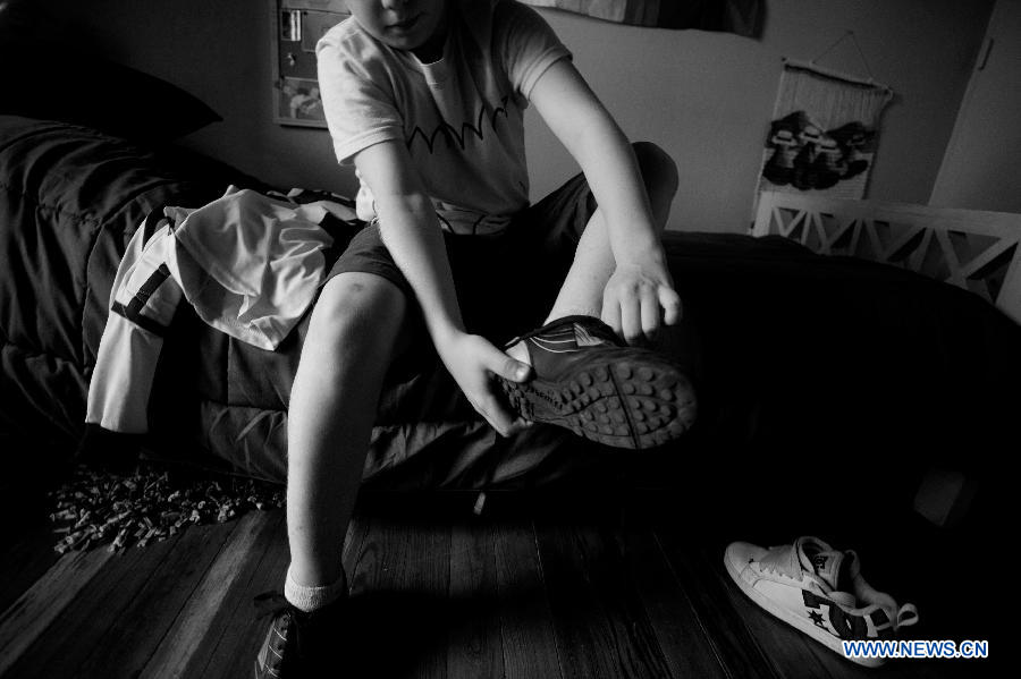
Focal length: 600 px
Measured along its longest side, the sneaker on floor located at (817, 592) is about 22.2cm.
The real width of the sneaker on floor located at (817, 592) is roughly 9.7cm.
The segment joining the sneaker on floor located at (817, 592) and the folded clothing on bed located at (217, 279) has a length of 73.4cm.
